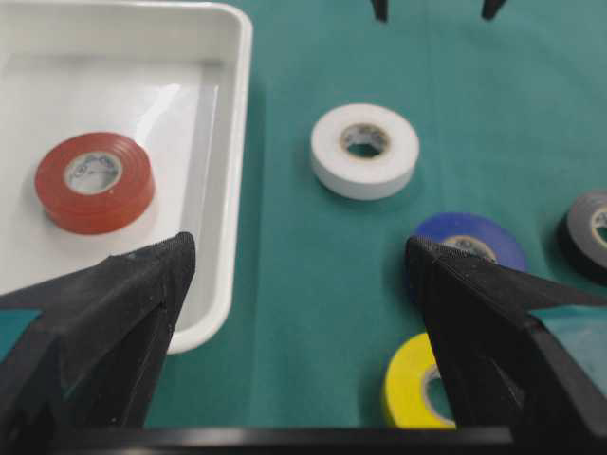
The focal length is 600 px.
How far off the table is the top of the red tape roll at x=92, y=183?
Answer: About 2.2 centimetres
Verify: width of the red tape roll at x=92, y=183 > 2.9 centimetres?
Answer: Yes
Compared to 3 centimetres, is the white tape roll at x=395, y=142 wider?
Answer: Yes
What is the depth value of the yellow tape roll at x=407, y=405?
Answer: About 31.5 centimetres
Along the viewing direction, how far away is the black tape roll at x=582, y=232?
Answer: About 38.7 centimetres
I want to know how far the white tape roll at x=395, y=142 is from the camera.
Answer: About 42.4 centimetres
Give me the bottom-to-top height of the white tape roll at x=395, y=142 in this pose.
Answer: About 1.9 centimetres
